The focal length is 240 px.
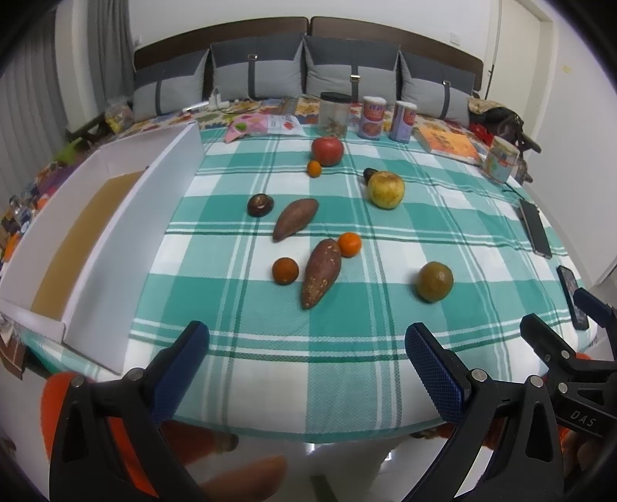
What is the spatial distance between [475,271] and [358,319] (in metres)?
0.218

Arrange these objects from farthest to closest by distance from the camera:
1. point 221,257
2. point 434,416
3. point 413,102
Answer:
point 413,102, point 221,257, point 434,416

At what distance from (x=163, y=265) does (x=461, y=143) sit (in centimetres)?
86.4

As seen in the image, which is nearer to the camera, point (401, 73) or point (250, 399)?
point (250, 399)

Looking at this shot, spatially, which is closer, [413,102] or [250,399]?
[250,399]

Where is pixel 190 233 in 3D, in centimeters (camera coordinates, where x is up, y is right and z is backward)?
(3.5, -17.8, -34.1)

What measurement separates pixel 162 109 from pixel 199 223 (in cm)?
134.7

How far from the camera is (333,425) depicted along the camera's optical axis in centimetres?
18.4

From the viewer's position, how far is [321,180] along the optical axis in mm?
436

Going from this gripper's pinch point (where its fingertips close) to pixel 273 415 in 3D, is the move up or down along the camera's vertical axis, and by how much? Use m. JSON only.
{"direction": "down", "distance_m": 0.118}

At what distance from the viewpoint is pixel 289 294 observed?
10.96 inches

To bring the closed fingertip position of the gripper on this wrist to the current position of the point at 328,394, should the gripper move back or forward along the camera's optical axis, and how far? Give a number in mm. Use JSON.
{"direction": "forward", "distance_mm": 74}

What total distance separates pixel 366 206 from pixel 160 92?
1.506 m

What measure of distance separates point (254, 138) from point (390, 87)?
43.63 inches

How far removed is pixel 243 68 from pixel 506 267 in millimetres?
1482

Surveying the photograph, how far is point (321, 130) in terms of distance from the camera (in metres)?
0.595

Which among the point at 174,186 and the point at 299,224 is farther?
the point at 174,186

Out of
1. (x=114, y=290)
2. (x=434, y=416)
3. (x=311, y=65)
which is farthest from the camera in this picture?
(x=311, y=65)

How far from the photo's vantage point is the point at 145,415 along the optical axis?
1.74 inches

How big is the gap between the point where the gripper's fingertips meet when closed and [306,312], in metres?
0.136

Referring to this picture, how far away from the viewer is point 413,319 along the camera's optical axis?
0.256m

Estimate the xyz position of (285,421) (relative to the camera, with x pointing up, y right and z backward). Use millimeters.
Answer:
(-158, -19, -186)

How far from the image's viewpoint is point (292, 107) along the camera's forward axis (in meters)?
1.030

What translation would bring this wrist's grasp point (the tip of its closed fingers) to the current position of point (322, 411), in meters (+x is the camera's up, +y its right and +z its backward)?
(-0.115, 0.017, -0.063)

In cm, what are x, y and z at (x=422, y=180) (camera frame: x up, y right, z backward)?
(16.6, 26.1, -46.6)

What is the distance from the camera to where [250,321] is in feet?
0.833

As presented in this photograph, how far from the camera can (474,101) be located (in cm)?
102.1
